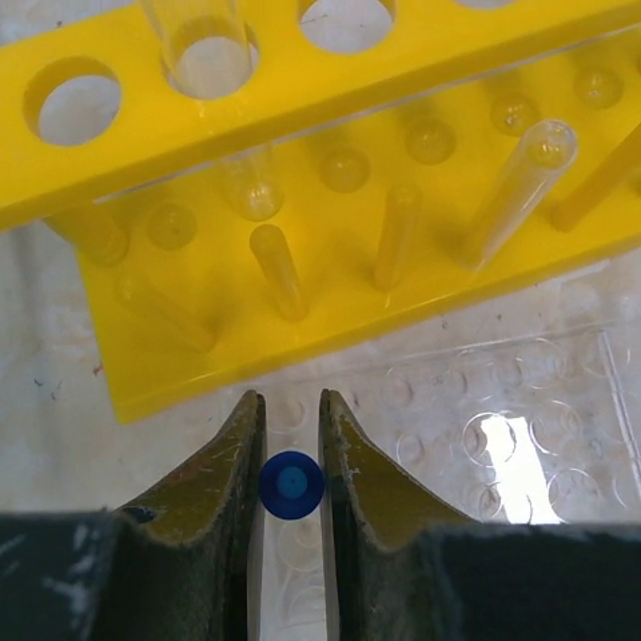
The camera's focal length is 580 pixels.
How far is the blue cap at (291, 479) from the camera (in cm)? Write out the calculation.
Real span ≈ 1.3 cm
Endpoints: (291, 450), (291, 518)
Span in the image = 518 - 450 = 68 px
Depth = focal length · real span / span in the image = 580 · 1.3 / 68 = 11.1 cm
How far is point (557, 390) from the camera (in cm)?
19.7
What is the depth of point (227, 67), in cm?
12.6
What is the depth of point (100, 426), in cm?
20.2
